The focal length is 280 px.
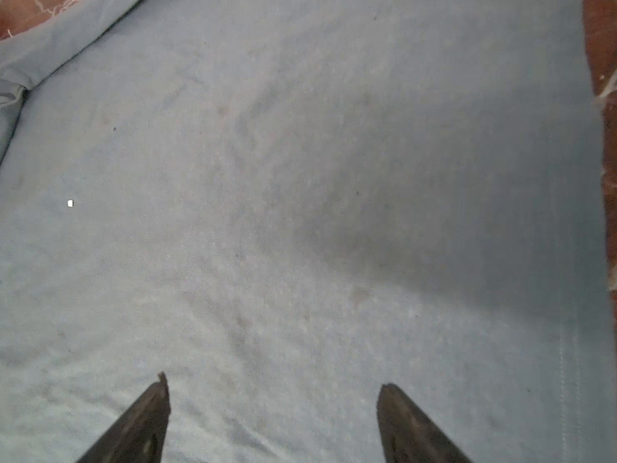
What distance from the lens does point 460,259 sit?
0.554ft

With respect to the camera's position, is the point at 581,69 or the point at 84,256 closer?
the point at 581,69

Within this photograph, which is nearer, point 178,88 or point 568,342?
point 568,342

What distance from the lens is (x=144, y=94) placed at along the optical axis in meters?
0.20

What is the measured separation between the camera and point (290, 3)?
0.627ft

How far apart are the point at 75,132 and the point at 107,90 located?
4.2 centimetres

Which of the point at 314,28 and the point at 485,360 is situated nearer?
the point at 485,360

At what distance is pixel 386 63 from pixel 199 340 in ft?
0.67

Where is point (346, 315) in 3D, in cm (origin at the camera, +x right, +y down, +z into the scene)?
(2.2, 4.8, 17.3)

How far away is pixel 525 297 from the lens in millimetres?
165

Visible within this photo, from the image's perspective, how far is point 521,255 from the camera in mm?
166

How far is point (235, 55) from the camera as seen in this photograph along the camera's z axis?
19.3cm

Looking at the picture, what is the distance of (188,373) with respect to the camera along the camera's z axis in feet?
0.59

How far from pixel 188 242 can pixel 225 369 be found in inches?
3.30

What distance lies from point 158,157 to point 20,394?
0.21 meters

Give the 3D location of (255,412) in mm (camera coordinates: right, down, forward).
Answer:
(-34, 108, 174)

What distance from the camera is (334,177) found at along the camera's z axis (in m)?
0.18

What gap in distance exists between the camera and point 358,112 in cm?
18.1

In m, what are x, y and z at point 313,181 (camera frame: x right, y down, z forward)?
(0.002, -0.029, 0.181)

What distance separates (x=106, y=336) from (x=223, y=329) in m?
0.10

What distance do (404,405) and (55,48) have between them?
0.34 meters
